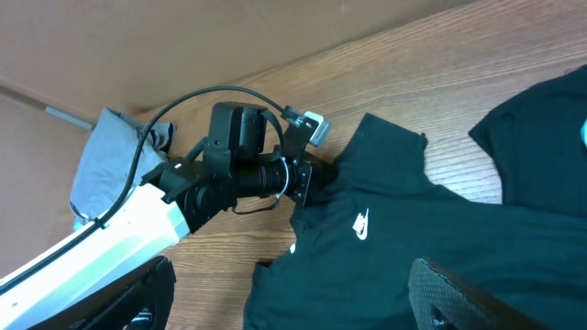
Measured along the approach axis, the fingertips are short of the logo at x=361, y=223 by 12 inches.
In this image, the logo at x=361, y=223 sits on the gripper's right.
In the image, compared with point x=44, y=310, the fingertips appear higher.
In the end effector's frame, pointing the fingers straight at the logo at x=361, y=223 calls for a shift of 4 inches to the right and 8 inches down.
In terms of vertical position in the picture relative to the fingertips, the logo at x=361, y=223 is further up.
